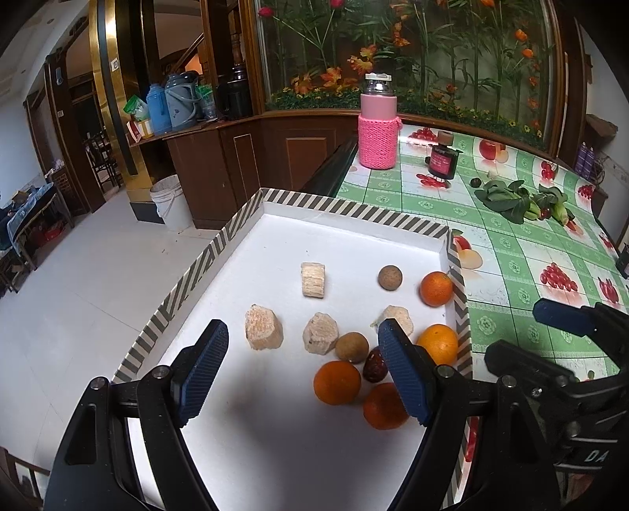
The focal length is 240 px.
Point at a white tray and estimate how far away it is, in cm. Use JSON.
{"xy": [265, 446], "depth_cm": 11.9}
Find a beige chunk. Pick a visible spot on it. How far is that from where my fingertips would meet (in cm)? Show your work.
Where the fingertips would meet: pixel (302, 320), depth ≈ 13.1 cm
Beige chunk: pixel (263, 329), depth ≈ 16.4 cm
Ahead = object depth - fingertip depth = 16.4 - 13.1 = 3.3 cm
Right of the fingertips ≈ -2.8 cm
Down from the fingertips ≈ 1.6 cm
Total distance = √(ahead² + right² + down²) = √(3.3² + (-2.8)² + 1.6²) = 4.6 cm
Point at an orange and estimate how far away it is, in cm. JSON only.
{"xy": [337, 380], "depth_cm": 13.4}
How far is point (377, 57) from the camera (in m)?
0.841
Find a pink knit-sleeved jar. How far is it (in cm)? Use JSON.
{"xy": [378, 121], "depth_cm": 35.9}
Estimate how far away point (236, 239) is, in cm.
24.3
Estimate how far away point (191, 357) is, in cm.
7.9
